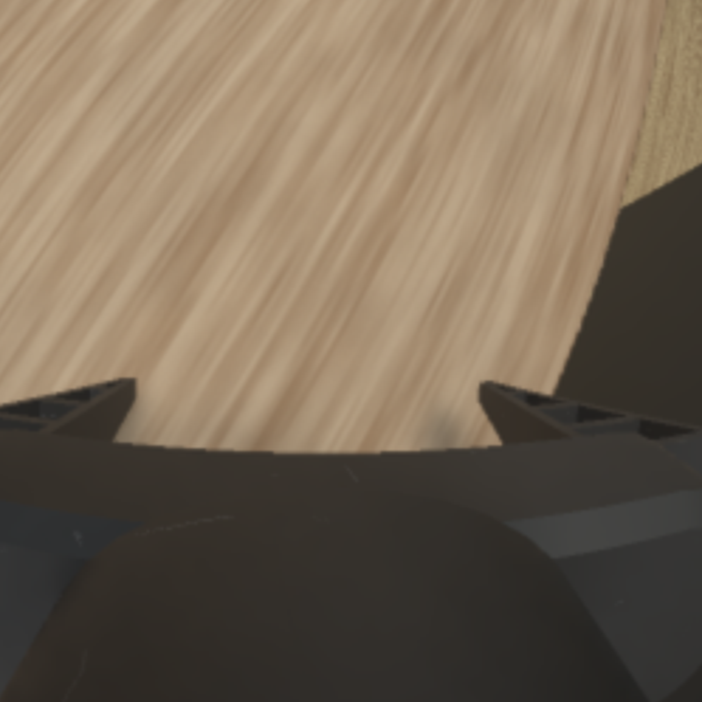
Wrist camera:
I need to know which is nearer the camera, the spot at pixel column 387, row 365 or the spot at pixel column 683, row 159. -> the spot at pixel column 387, row 365
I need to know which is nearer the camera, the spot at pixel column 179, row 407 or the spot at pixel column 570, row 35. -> the spot at pixel column 179, row 407
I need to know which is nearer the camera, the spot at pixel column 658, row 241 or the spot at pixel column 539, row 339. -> the spot at pixel column 539, row 339
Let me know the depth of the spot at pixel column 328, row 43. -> around 209 mm
